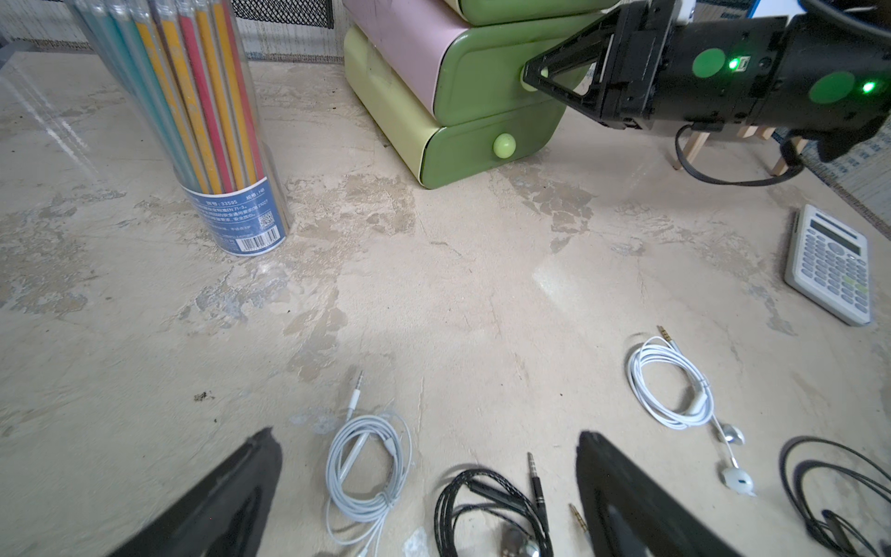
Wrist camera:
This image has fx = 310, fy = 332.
In this picture, how far from the camera is the white earphone coil at (354, 453)? A rough figure will do. -> 205 millimetres.
How far do the fingertips need to slide left or right to match up with the white earphone coil at (354, 453)? A rough figure will do. -> Left: 50 millimetres.
For alignment with the white earphone coil at (354, 453), how much vertical motion in the tool frame does the gripper need? A rough figure will do. -> Down: 105 millimetres.
